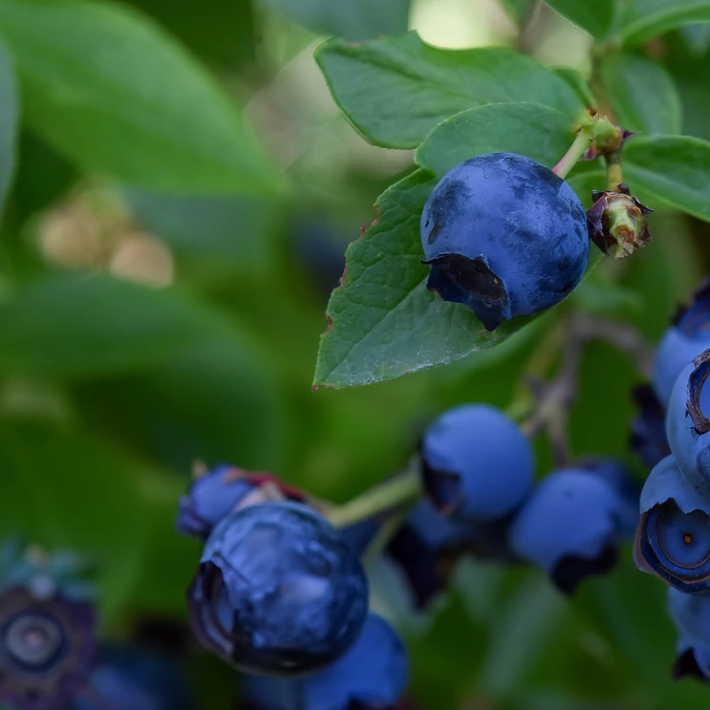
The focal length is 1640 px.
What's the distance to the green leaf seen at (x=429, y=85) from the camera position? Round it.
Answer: approx. 6 inches
